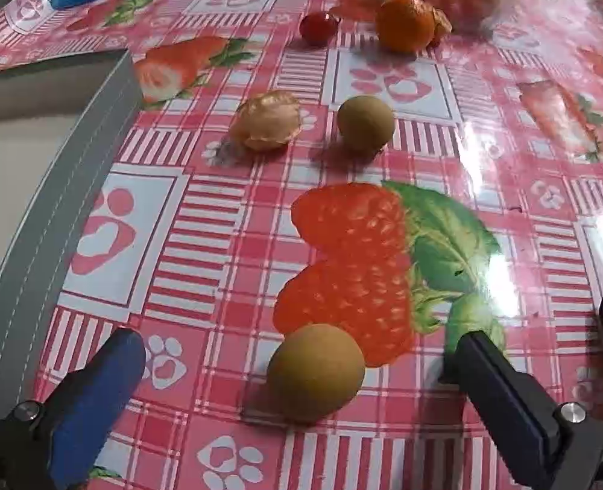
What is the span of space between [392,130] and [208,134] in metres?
0.085

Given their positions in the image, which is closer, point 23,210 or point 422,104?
point 23,210

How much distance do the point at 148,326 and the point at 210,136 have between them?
9.4 cm

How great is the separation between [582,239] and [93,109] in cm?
22.5

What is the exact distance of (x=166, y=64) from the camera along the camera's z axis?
0.207 metres

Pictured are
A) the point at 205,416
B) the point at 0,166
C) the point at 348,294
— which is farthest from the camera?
the point at 0,166

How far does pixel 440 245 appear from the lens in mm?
136

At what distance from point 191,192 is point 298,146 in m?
0.052

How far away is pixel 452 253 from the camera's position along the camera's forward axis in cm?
13.4

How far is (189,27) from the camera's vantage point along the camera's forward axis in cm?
23.6

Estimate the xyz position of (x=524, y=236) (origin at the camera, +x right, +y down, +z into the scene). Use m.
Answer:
(0.095, -0.002, 0.139)

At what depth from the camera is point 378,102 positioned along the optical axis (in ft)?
0.476

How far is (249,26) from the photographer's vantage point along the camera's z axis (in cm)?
23.4

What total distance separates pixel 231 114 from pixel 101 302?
10.9cm

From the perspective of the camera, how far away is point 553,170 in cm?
16.2

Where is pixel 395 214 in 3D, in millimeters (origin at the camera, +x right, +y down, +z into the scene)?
(37, -12, 144)

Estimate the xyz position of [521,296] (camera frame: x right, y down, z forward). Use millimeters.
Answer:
(84, 21, 124)

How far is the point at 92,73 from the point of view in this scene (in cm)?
16.0

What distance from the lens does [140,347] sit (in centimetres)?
10.3

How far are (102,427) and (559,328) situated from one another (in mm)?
155

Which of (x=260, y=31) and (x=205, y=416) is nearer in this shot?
(x=205, y=416)

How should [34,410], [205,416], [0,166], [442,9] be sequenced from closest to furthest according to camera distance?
[34,410], [205,416], [0,166], [442,9]
